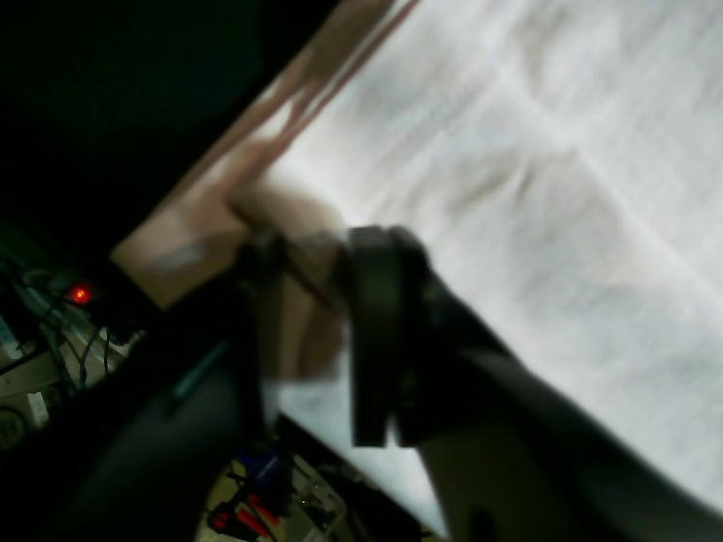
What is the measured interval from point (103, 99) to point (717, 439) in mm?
187

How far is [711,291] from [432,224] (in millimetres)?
83

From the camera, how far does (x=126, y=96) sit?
4.73 inches

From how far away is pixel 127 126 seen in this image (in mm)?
120

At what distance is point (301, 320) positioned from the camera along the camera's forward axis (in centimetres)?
11.4

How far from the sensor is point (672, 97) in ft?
0.493

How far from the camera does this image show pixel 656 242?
0.146 m

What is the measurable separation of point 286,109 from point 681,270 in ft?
0.377

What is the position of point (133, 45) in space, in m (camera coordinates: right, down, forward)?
(-0.055, -0.054, 0.122)

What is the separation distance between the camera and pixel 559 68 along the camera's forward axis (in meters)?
0.142

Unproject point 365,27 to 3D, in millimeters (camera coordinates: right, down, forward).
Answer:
(1, -61, 132)

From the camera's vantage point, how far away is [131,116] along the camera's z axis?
0.120 m

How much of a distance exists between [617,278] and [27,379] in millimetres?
813

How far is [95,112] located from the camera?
4.66 inches
